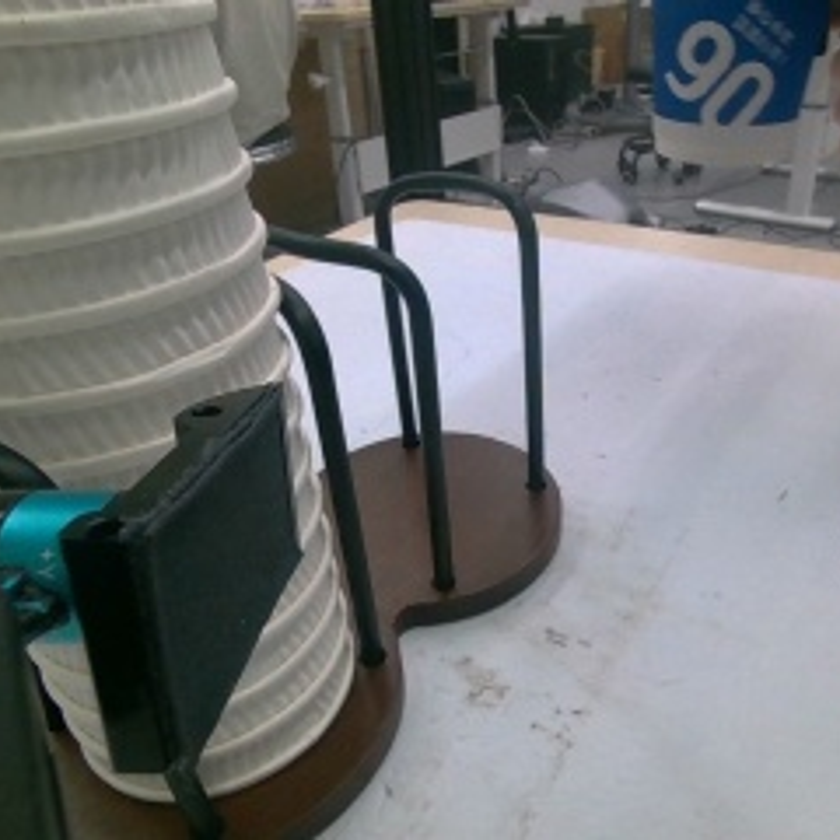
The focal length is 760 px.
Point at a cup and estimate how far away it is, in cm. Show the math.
Location: (736, 47)
Opposite edges: (656, 82), (806, 82)
Size in pixels = 806 - 656 = 150 px
Physical size ≈ 5.8 cm
Distance from the camera = focal length · physical size / size in pixels = 760 · 5.8 / 150 = 29.4 cm
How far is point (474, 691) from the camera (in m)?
0.238
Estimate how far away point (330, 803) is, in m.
0.200
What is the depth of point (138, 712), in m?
0.069
